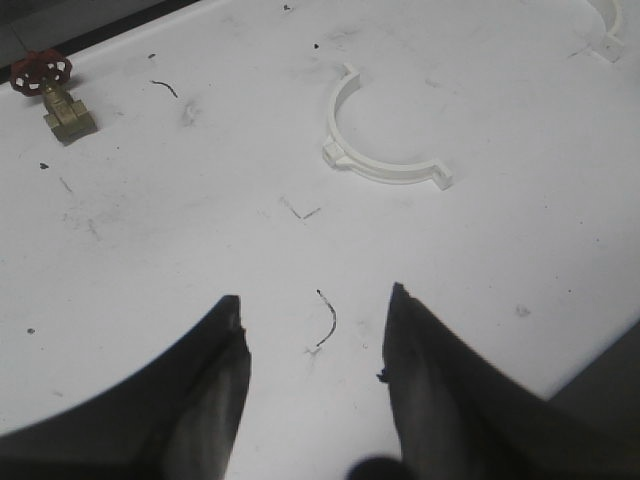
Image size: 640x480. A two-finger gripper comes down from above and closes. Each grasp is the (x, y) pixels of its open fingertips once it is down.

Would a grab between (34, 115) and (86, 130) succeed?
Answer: No

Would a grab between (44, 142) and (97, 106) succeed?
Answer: Yes

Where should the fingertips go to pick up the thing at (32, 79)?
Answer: [[6, 93], [82, 88]]

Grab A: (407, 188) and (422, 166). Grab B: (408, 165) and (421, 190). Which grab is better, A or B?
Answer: B

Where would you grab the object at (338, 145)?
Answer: [[315, 166], [355, 145]]

